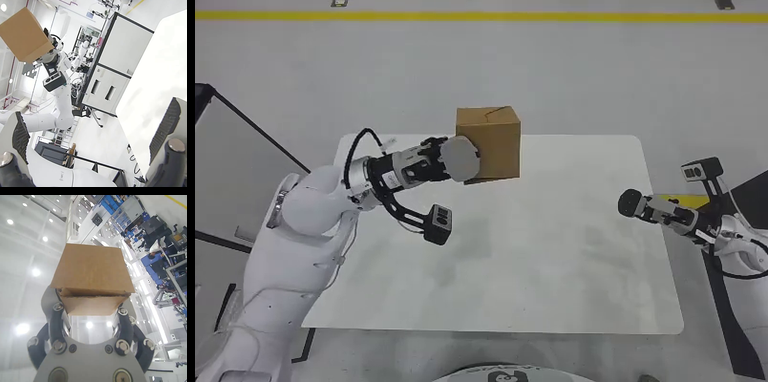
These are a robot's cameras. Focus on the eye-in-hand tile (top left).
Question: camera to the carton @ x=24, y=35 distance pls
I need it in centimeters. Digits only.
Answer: 31.5

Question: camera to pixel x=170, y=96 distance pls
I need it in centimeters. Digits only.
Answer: 48.3

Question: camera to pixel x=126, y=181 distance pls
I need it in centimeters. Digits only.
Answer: 160.9

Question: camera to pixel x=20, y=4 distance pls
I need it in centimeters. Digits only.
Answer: 550.8

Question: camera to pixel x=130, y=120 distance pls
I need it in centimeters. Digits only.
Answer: 70.1

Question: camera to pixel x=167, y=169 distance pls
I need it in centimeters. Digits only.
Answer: 6.4

